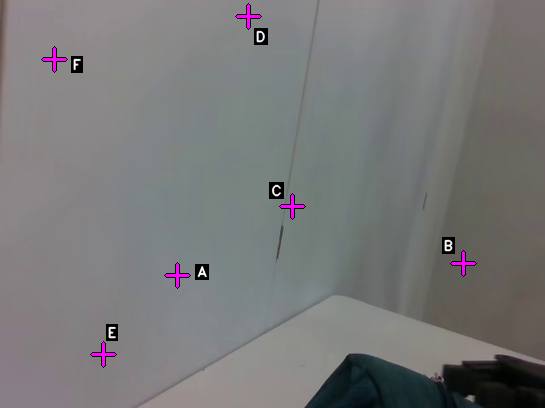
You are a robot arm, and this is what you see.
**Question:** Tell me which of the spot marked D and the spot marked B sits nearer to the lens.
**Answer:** The spot marked D.

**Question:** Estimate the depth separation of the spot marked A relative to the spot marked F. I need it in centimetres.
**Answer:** 16.0 centimetres.

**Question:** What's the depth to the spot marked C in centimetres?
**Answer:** 65.3 centimetres.

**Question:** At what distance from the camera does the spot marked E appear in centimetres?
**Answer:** 41.8 centimetres.

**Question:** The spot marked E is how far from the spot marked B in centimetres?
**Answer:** 138.4 centimetres.

